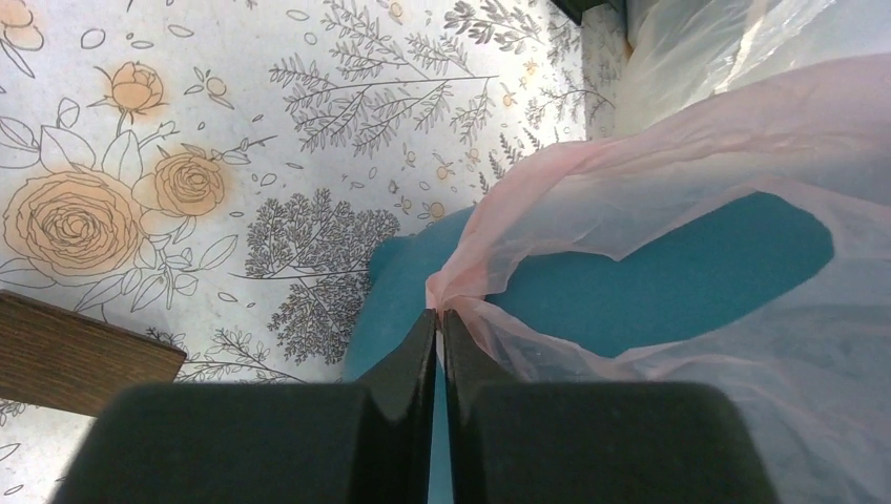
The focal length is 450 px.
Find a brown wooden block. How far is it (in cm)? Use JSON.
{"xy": [73, 359], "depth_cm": 15.2}
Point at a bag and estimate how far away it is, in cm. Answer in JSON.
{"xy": [712, 44], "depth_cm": 33.8}
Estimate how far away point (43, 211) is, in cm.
15.5
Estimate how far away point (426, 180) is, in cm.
27.9
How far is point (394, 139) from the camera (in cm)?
26.1
